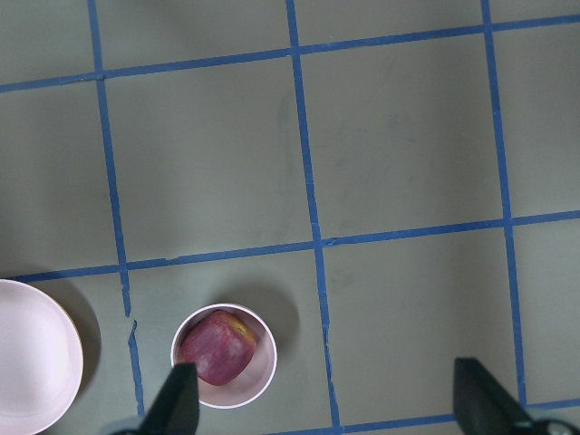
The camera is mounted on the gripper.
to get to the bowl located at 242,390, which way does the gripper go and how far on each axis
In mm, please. 74mm left; 184mm down; 328mm forward
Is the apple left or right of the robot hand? Left
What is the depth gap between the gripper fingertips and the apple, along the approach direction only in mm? Roughly 306mm
